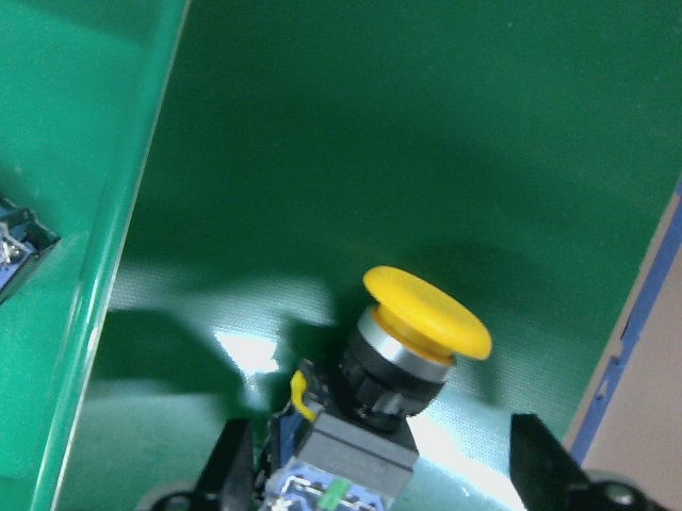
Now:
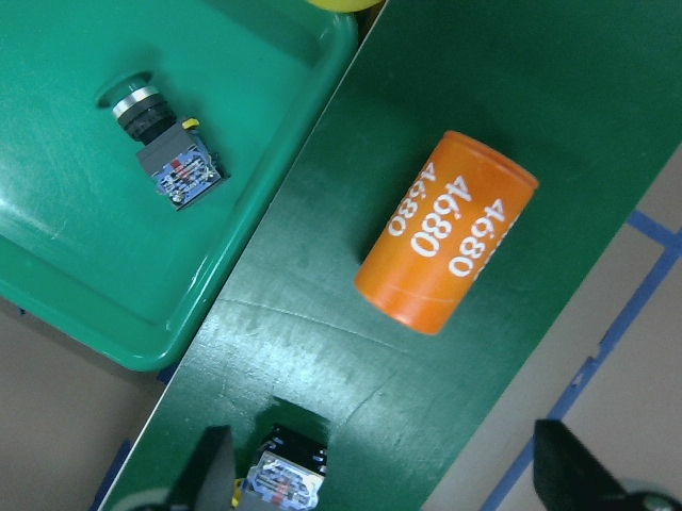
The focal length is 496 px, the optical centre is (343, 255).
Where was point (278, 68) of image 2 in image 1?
[88, 58]
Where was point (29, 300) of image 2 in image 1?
out of view
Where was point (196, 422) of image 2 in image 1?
out of view
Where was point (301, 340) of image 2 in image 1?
hidden
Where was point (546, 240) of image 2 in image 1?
[565, 244]
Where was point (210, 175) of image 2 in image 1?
[13, 252]
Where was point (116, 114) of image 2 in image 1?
out of view
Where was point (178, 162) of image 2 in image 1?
out of view
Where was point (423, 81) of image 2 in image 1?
[316, 27]
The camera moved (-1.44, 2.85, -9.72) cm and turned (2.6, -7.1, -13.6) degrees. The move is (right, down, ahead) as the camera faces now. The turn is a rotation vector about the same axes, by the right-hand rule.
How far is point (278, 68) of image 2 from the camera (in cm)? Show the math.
Match in image 1: (88, 58)
Lens distortion: small
With the camera's turn undone = (88, 58) rotated by (-2.6, 7.1, 13.6) degrees = (211, 48)
Parallax in x = 211 − 278 = -67 px
Pixels from centre = 211 − 343 = -132 px
Depth = (focal length × move right − pixels from centre × move ahead) ÷ parallax = (496 × (-1.44) − (-132) × (-9.72)) ÷ (-67) = (-714.24 − 1283.04) ÷ (-67) = -1997.28 ÷ (-67) = 29.8 cm
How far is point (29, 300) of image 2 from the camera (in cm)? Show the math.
Match in image 1: out of view, so can't triangulate
Estimated depth ≈ 30.0 cm
